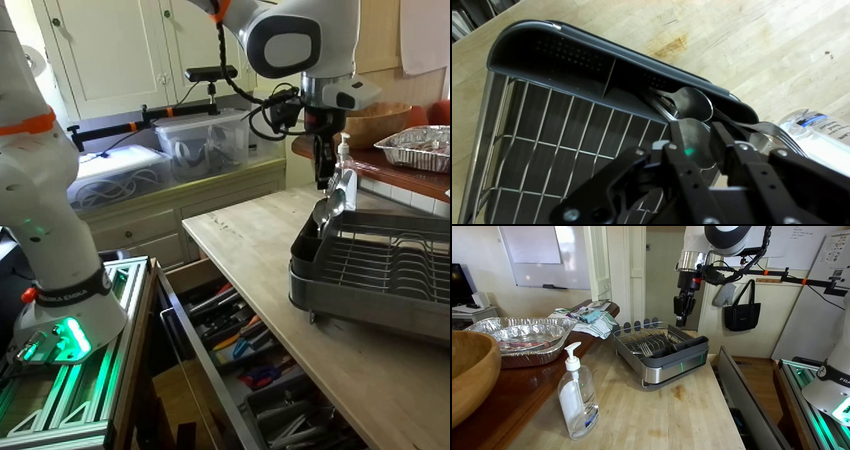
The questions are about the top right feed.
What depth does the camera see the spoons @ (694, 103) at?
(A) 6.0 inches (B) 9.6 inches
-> B
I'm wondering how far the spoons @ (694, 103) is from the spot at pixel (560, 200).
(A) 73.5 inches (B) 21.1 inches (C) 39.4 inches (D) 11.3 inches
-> D
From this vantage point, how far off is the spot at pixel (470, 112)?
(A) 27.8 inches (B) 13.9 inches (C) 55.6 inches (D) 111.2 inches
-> B
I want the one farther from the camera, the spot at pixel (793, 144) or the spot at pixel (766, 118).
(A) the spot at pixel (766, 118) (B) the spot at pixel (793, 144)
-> A
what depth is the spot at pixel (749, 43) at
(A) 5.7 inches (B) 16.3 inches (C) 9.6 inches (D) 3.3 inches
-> B
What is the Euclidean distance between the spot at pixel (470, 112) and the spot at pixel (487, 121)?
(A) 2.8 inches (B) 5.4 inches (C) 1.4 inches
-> B
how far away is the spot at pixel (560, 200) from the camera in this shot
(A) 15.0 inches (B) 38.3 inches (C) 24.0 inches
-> A
